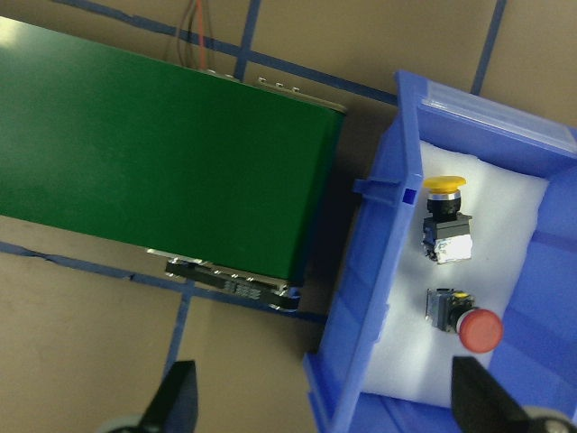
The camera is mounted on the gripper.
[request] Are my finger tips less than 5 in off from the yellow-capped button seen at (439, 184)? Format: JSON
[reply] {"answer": false}
